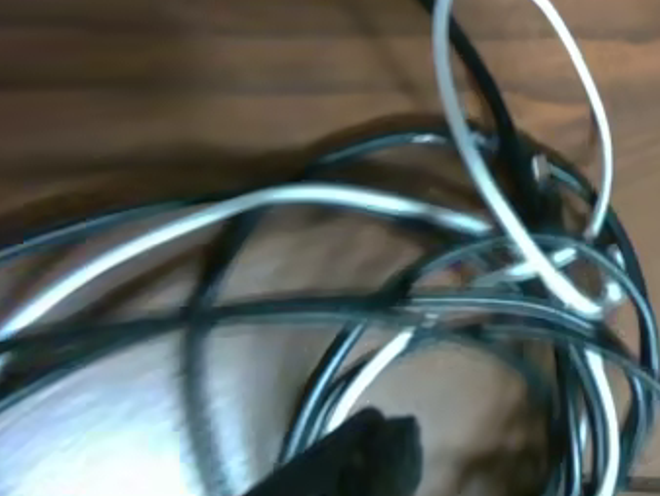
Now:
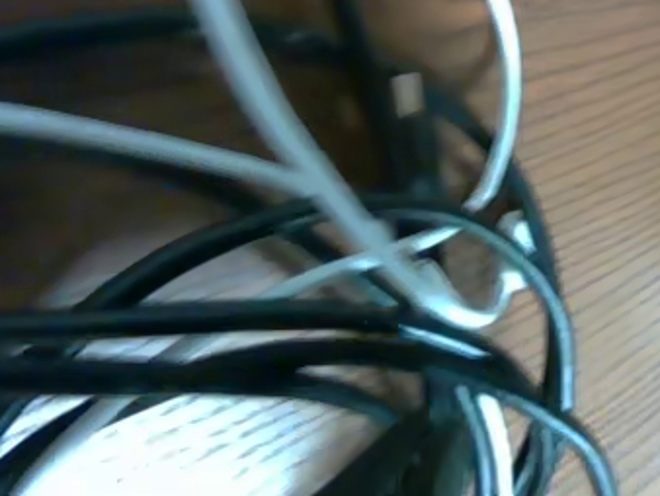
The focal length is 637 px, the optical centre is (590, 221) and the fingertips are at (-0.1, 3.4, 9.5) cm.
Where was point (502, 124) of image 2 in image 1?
[603, 183]
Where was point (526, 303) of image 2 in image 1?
[624, 304]
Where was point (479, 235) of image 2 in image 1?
[592, 256]
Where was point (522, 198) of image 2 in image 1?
[618, 235]
